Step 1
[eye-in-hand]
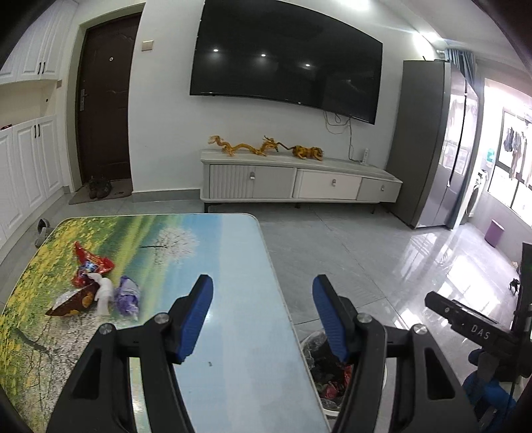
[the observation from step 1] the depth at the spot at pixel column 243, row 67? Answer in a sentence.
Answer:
From where the picture was taken, the spot at pixel column 243, row 67 is about 1.08 m away.
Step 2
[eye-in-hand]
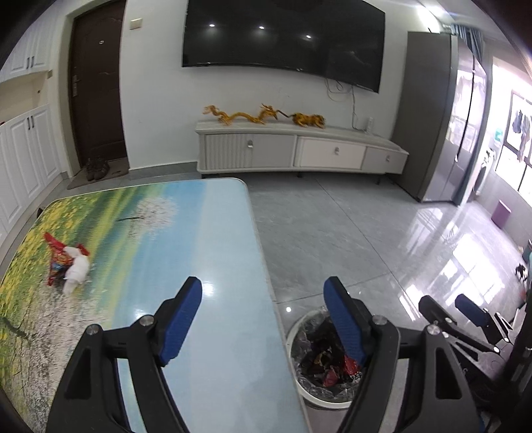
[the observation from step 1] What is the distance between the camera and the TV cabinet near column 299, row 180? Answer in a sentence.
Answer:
The camera sees the TV cabinet near column 299, row 180 at a depth of 1.41 m.
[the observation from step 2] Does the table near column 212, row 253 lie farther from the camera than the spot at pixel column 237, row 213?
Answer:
no
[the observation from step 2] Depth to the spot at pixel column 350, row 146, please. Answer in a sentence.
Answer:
From where the picture was taken, the spot at pixel column 350, row 146 is about 1.35 m away.
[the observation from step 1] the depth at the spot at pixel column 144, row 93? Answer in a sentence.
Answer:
The z-distance from the camera to the spot at pixel column 144, row 93 is 1.05 m.
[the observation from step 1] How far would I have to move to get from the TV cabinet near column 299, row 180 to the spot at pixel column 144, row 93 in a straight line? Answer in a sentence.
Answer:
distance from the TV cabinet near column 299, row 180 to the spot at pixel column 144, row 93 is roughly 1.32 m
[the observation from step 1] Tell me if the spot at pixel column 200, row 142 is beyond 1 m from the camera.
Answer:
yes
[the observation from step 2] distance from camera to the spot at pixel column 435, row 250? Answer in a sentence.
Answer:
The scene depth at the spot at pixel column 435, row 250 is 1.01 m.
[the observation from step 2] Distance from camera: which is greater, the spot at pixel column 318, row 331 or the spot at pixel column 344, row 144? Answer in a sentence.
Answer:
Of the spot at pixel column 318, row 331 and the spot at pixel column 344, row 144, the camera is farther from the spot at pixel column 344, row 144.
